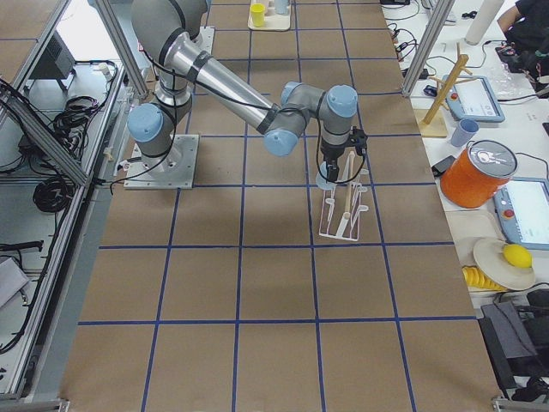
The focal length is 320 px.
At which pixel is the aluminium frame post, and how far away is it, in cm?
(439, 16), 110.0 cm
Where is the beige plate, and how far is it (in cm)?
(491, 260), 107.1 cm
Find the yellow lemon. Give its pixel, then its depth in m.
(520, 257), 1.034 m
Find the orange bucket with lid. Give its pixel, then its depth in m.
(472, 175), 1.078 m
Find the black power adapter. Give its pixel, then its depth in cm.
(436, 170), 126.1 cm
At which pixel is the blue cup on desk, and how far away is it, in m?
(467, 128), 1.308 m
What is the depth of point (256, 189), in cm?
117.3
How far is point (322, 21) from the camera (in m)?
1.70
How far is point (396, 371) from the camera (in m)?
0.88
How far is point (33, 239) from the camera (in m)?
1.77
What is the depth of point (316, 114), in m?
0.82
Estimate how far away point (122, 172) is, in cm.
120.6
